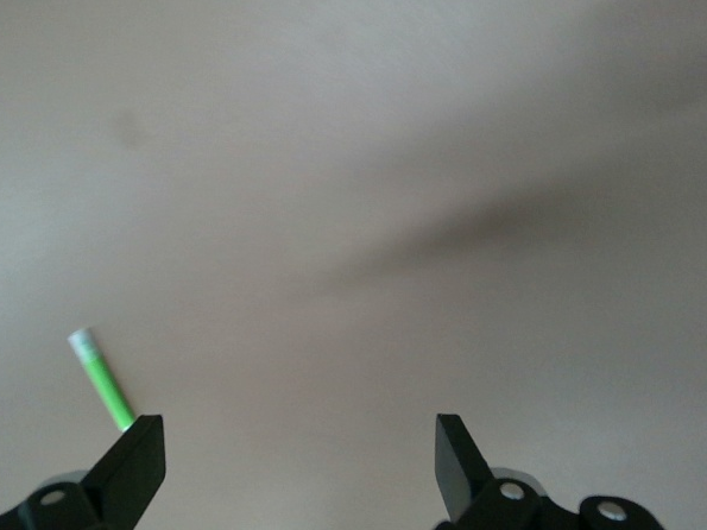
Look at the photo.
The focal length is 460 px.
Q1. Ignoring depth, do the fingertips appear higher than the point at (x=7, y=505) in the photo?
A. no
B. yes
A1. B. yes

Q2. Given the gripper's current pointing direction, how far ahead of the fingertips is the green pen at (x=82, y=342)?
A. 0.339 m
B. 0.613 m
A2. A. 0.339 m

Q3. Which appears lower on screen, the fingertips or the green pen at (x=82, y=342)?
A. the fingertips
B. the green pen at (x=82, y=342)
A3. A. the fingertips

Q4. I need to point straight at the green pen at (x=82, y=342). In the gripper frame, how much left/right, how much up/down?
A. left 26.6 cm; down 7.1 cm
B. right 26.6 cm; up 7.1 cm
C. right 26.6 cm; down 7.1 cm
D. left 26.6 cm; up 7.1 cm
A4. A. left 26.6 cm; down 7.1 cm

